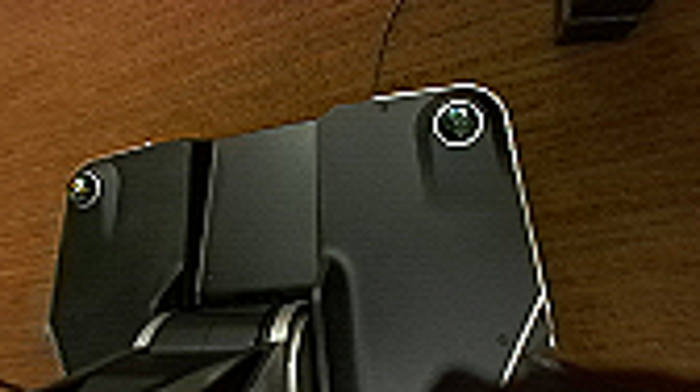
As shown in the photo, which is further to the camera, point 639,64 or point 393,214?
point 639,64

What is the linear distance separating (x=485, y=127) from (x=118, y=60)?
90.4 cm

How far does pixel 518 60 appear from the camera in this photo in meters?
0.67

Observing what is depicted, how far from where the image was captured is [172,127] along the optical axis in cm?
84.6

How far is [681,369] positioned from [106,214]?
0.87 metres

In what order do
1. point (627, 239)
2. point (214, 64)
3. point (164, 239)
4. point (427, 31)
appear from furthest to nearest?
point (214, 64)
point (427, 31)
point (627, 239)
point (164, 239)

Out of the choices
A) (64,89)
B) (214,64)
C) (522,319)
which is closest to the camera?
(522,319)

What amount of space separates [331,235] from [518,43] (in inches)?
20.15

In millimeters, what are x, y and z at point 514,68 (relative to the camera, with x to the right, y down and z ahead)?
(293, -225, 667)

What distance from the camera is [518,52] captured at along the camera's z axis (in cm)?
67.0

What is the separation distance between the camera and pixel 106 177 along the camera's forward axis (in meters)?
0.55

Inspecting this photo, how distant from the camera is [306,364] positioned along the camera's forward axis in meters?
0.36

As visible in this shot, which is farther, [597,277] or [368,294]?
[597,277]

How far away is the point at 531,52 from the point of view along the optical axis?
2.186 ft

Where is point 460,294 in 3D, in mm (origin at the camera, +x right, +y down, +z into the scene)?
(117, 104, 396)

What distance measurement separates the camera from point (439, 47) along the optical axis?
70.3 centimetres

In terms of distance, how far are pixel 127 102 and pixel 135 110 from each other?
35 millimetres

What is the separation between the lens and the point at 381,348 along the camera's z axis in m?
0.40

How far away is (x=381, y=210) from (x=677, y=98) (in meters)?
0.55

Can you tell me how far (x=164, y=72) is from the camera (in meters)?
0.87

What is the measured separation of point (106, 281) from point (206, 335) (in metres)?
0.25

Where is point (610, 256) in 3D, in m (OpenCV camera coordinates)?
(0.409, 0.095, 0.588)

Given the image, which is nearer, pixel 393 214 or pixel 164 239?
pixel 393 214
